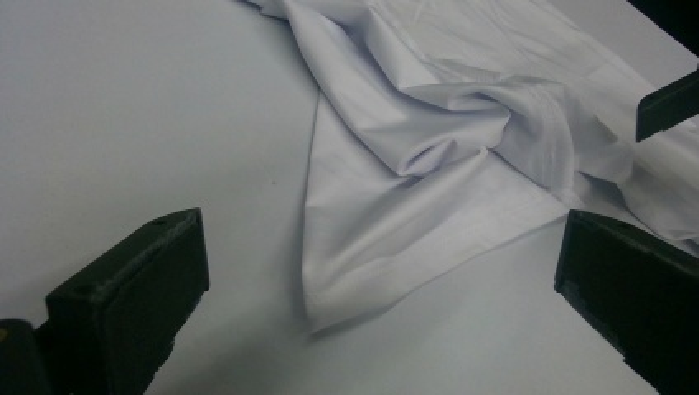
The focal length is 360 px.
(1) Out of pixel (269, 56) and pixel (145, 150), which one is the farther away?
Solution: Pixel (269, 56) sits farther back.
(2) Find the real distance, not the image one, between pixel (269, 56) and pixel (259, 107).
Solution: approx 4.0 centimetres
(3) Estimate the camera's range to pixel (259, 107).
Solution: That's 18.3 centimetres.
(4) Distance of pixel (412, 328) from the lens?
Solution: The depth is 15.0 centimetres.
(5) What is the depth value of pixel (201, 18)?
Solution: It's 20.2 centimetres away.
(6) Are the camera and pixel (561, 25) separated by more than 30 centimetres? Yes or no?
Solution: yes
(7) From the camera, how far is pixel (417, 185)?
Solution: 19.0 centimetres.
